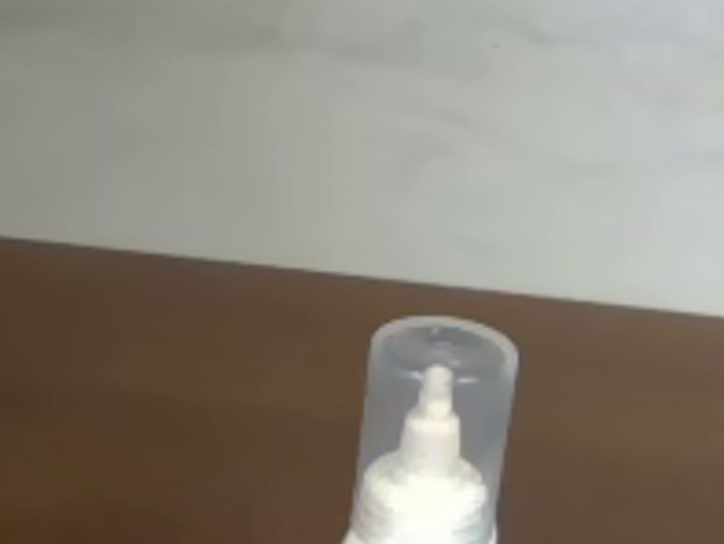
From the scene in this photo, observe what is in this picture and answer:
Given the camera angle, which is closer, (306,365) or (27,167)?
(306,365)

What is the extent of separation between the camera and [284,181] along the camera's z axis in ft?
2.061

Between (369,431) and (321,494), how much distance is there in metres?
0.203

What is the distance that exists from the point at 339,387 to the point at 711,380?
17.1 cm

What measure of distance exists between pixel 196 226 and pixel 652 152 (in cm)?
23.4

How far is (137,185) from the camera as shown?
0.641 metres

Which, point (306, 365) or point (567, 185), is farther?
point (567, 185)

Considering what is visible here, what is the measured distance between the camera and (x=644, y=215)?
60.9cm

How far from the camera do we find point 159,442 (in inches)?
18.56

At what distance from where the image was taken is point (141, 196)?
0.642 metres

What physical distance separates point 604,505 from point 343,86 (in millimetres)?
255

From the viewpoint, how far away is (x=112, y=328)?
22.32 inches

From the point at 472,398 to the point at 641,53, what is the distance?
371mm

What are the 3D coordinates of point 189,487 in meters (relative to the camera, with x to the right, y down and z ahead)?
(-0.066, 0.082, 0.444)

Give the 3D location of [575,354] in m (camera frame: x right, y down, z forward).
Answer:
(0.099, 0.040, 0.572)

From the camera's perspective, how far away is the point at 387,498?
0.791 ft

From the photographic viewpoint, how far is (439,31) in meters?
0.588

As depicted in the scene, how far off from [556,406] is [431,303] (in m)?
0.115

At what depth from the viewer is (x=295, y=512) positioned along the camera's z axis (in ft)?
1.421

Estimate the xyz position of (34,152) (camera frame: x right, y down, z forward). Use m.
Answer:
(-0.177, -0.064, 0.642)
